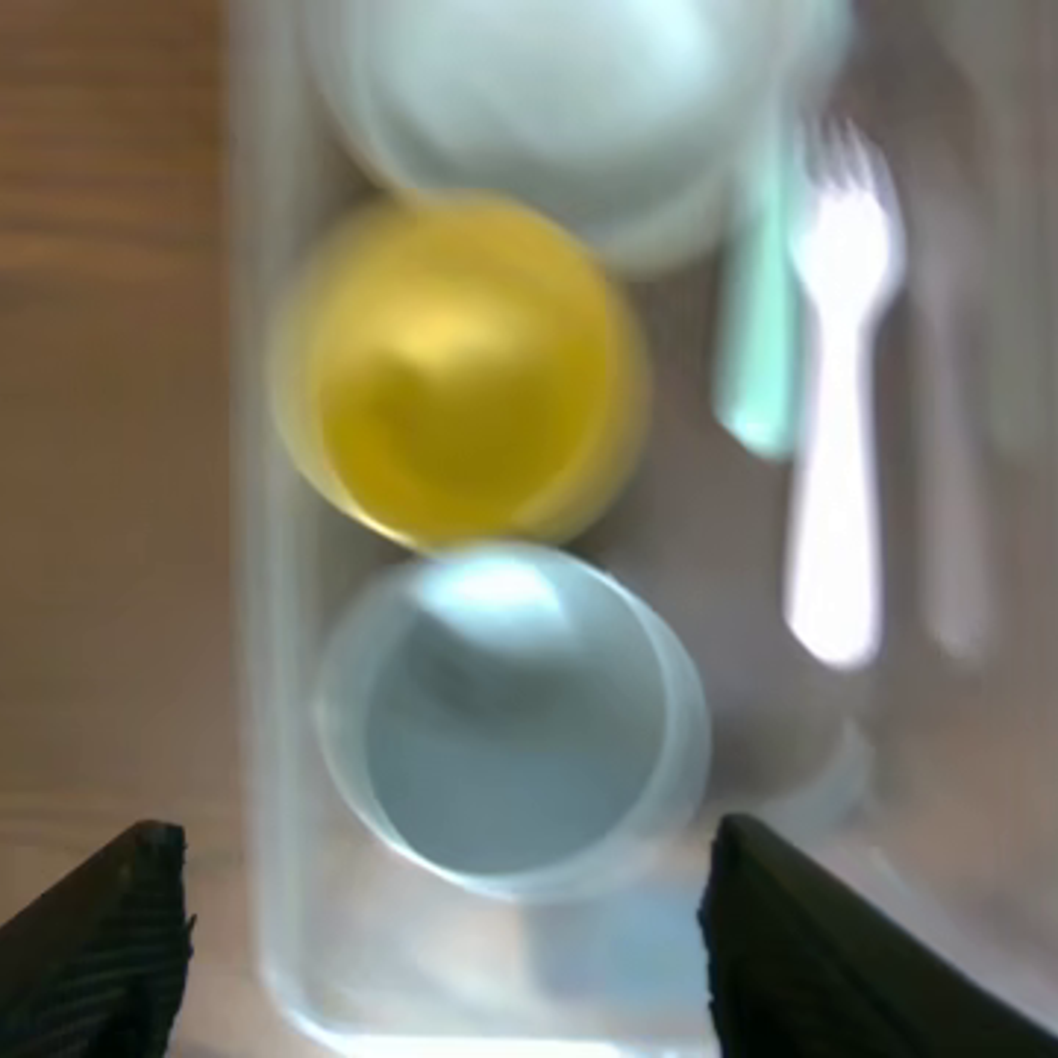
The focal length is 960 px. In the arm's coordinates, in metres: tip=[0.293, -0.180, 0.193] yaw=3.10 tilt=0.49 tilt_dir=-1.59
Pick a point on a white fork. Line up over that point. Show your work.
White fork: pixel (850, 254)
Going straight down, the gripper lands at: (426, 664)
Offset right in the picture ~ 0.126 m
Offset up in the picture ~ 0.125 m
Picture right, in the arm's axes = (cos(yaw), sin(yaw)) = (cos(3.10), sin(3.10)) = (-0.999, 0.042)
Picture up, in the arm's axes = (-sin(yaw), cos(yaw)) = (-0.042, -0.999)
Move = offset right * picture right + offset up * picture up = 0.126 * (-0.999, 0.042) + 0.125 * (-0.042, -0.999) = (-0.131, -0.120) m
Goal = tip + move = (0.293, -0.180) + (-0.131, -0.120) = (0.162, -0.300) m
Length of the move = sqrt((-0.131)**2 + (-0.120)**2) = 0.178 m
Lined up already (within 0.02 m)? 0.178 >= 0.02, so no
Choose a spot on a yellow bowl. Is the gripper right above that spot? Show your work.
Yellow bowl: pixel (459, 354)
Going straight down, the gripper lands at: (426, 664)
Offset right in the picture ~ 0.008 m
Offset up in the picture ~ 0.088 m
Picture right, in the arm's axes = (cos(yaw), sin(yaw)) = (cos(3.10), sin(3.10)) = (-0.999, 0.042)
Picture up, in the arm's axes = (-sin(yaw), cos(yaw)) = (-0.042, -0.999)
Move = offset right * picture right + offset up * picture up = 0.008 * (-0.999, 0.042) + 0.088 * (-0.042, -0.999) = (-0.012, -0.088) m
Goal = tip + move = (0.293, -0.180) + (-0.012, -0.088) = (0.281, -0.268) m
Length of the move = sqrt((-0.012)**2 + (-0.088)**2) = 0.089 m
Lined up (within 0.02 m)? 0.089 >= 0.02, so no
